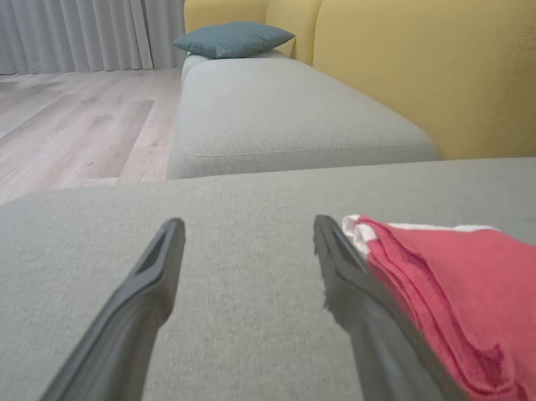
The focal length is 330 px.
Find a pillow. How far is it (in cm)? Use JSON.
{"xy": [239, 39], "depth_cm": 160.0}
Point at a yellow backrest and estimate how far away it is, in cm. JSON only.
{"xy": [493, 44], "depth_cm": 57.9}
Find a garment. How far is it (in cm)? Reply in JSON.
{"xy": [534, 347], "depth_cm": 15.4}
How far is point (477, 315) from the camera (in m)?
0.166
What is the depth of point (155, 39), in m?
3.398
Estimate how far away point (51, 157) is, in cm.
145.4
